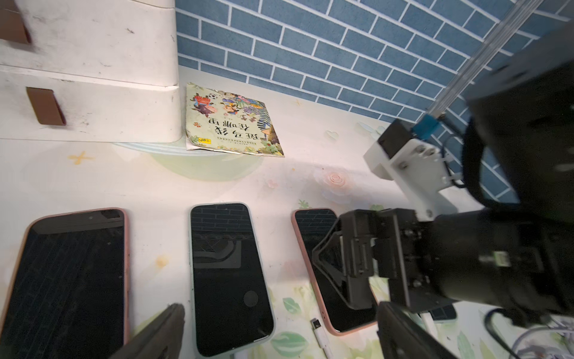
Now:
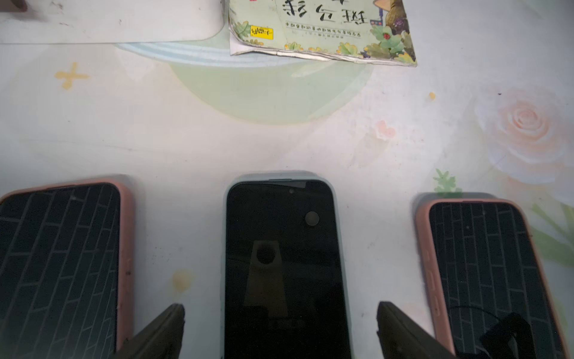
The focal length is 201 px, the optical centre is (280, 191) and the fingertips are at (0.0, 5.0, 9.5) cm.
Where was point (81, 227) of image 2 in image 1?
[97, 231]
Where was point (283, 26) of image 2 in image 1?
[215, 138]
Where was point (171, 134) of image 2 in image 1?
[151, 187]
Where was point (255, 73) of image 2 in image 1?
[201, 158]
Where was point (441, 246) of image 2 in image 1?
[302, 228]
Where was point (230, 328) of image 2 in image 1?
[196, 277]
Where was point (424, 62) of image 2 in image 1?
[288, 156]
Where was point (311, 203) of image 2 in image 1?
[237, 214]
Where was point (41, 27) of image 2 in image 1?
[65, 132]
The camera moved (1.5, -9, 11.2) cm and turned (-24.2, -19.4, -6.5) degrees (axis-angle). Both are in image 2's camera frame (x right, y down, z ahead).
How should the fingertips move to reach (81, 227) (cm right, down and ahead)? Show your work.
Match in image 1: (97, 231)
Lens distortion: small
With the camera's turn undone = (97, 231) rotated by (24.2, 19.4, 6.5) degrees = (194, 131)
Disparity in x = 194 - 81 = 113 px
Pixels from centre = 194 - 280 = -86 px
Depth = (focal length × move right - pixels from centre × move ahead) / disparity = (201 × 1.5 - (-86) × 11.2) / 113 = (301.5 - (-963.2)) / 113 = 1264.7 / 113 = 11.2 cm
Right of the camera ≈ -11.1 cm
Down from the camera ≈ 1.8 cm
Offset = (right, down, depth) - fingertips = (-11.1, 1.8, 11.2) - (0.0, 5.0, 9.5) = (-11.1, -3.2, 1.7) cm
If I closed now, would that point be between the fingertips? no
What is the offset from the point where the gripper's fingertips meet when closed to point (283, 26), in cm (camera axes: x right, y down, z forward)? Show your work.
Match in image 1: (215, 138)
Lens distortion: small, but non-square pixels can throw off triangulation
Depth ≈ 17.1 cm
Right of the camera ≈ 0.3 cm
Down from the camera ≈ -13.2 cm
Offset = (right, down, depth) - fingertips = (0.3, -13.2, 17.1) - (0.0, 5.0, 9.5) = (0.3, -18.2, 7.6) cm
If I closed now, would that point be between the fingertips? no
